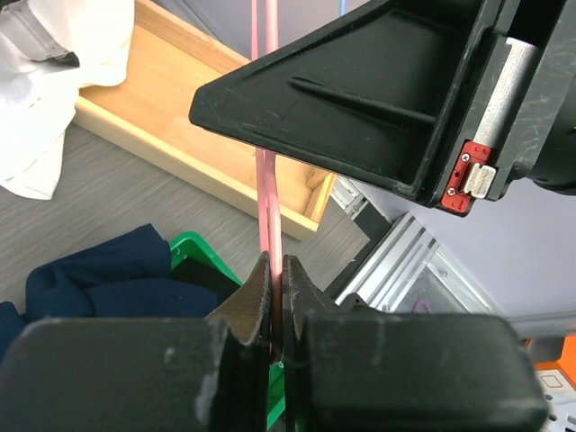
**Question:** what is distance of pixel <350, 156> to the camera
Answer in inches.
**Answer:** Pixel <350, 156> sits about 4.6 in away.

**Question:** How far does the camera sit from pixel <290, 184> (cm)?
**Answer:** About 60.4 cm.

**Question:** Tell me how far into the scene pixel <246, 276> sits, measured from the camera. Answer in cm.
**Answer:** 52.7 cm, roughly.

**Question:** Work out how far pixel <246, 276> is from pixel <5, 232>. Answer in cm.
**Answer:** About 31.1 cm apart.

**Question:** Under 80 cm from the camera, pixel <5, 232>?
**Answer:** Yes.

